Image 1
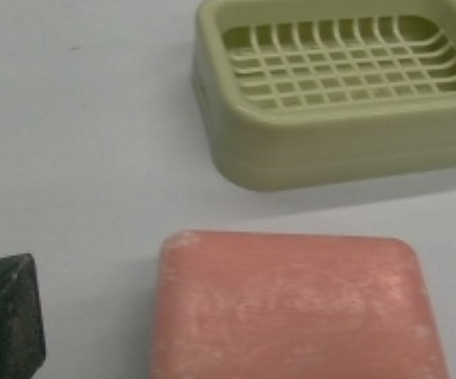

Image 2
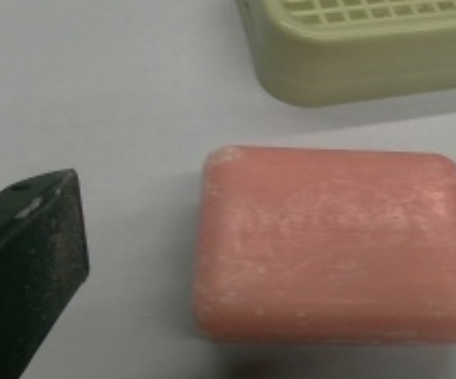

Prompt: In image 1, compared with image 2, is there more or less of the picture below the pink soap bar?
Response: less

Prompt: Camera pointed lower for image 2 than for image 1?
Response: yes

